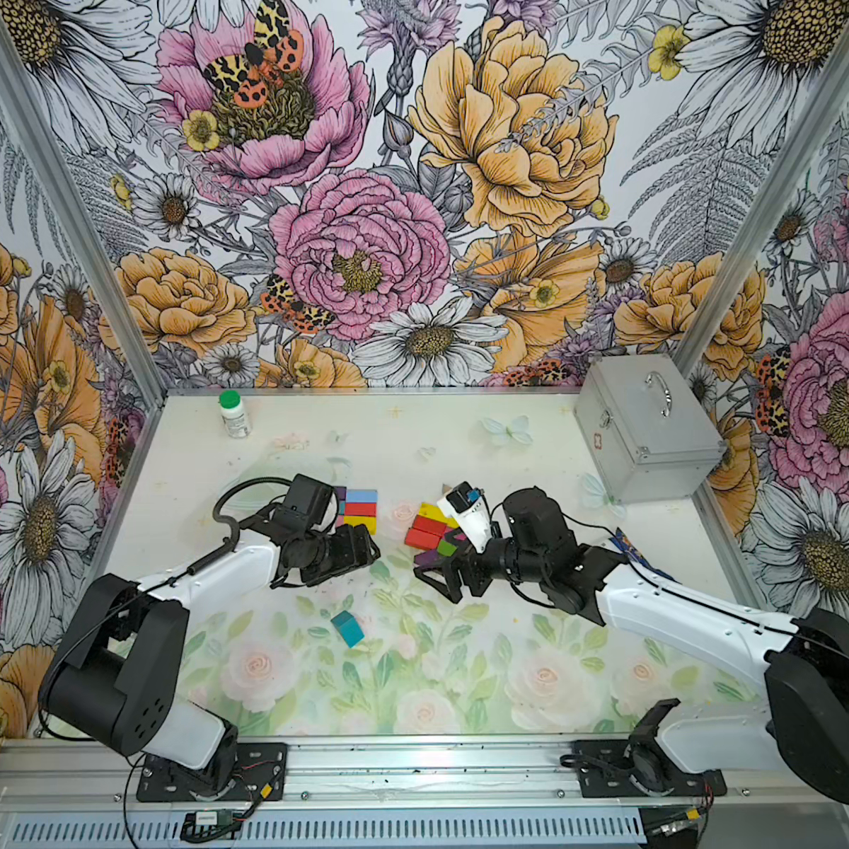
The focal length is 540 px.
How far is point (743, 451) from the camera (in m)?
1.032
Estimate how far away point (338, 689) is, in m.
0.832
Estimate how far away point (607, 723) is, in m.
0.802
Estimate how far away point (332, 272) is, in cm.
104.0
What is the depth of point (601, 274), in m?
1.054
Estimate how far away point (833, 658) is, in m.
0.470
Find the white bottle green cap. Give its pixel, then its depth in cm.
(236, 422), 110.8 cm
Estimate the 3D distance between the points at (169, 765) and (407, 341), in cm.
86.0
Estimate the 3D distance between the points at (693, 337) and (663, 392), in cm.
27.1
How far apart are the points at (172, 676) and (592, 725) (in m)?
0.631
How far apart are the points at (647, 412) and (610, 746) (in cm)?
55.6
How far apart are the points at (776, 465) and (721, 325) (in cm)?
32.2
